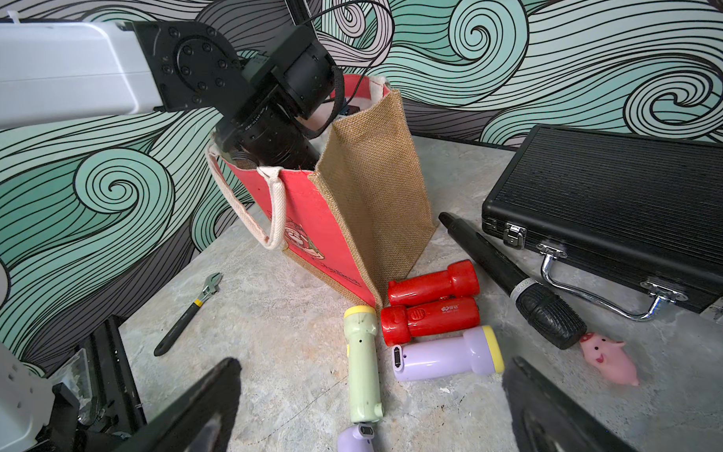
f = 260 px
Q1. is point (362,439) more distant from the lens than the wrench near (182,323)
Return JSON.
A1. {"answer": false}

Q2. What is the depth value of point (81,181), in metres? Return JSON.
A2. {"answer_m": 0.482}

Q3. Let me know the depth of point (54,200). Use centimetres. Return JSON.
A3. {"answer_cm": 46.6}

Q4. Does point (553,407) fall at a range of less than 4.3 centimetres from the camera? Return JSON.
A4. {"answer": false}

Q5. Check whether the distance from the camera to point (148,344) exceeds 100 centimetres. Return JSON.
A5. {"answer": false}

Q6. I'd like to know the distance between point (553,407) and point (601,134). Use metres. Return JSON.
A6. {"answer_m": 0.485}

